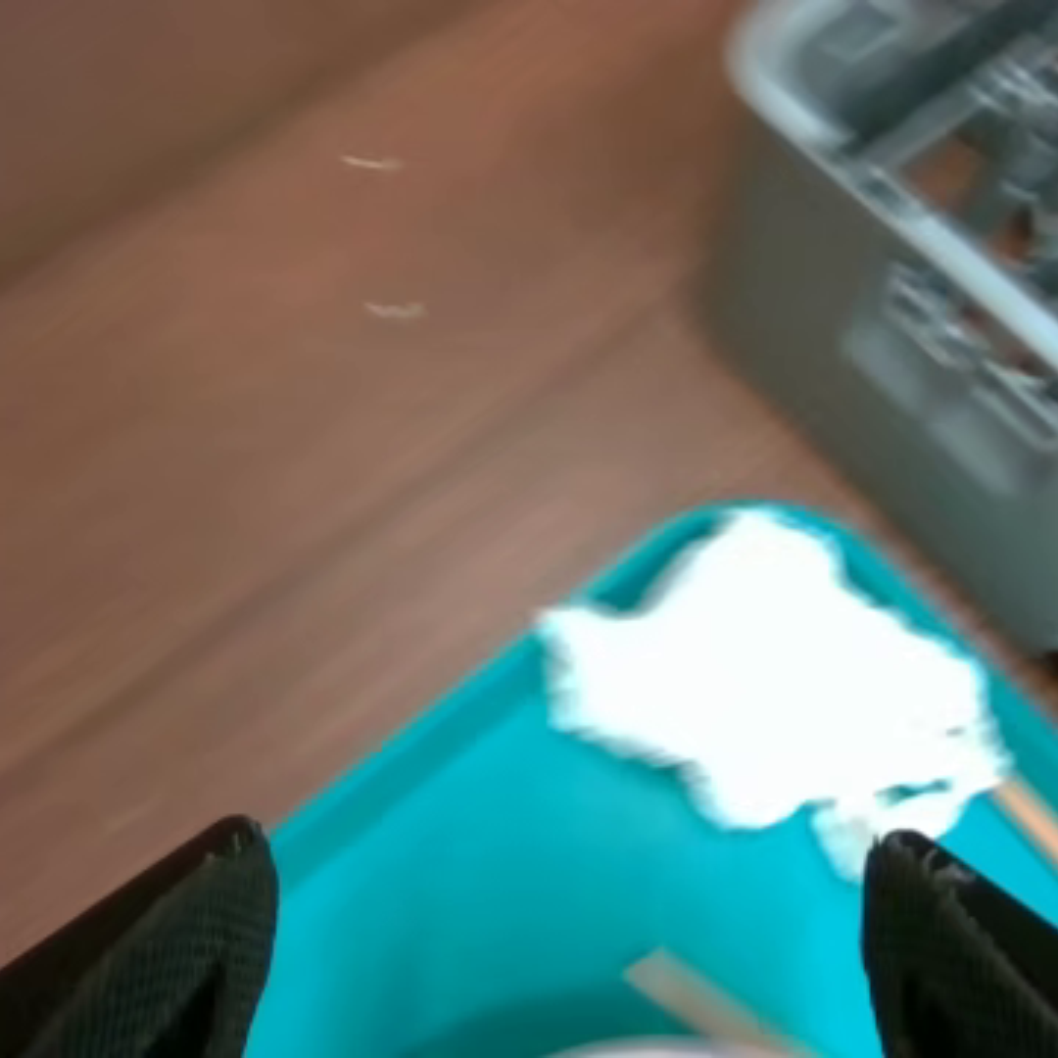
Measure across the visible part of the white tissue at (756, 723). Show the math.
Physical size ≈ 7.1 cm
Edge pixels: (703, 811), (842, 583)
Size in the image = √((842 - 703)² + (811 - 583)²) = 267 px
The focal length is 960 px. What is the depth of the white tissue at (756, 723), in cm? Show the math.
Distance = focal length · physical size / size in the image = 960 · 7.1 / 267 = 25.5 cm
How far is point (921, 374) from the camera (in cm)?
24.6
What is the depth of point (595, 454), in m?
0.314
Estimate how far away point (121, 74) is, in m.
0.313
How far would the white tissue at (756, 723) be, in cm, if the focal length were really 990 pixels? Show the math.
Distance = focal length · physical size / size in the image = 990 · 7.1 / 267 = 26.3 cm
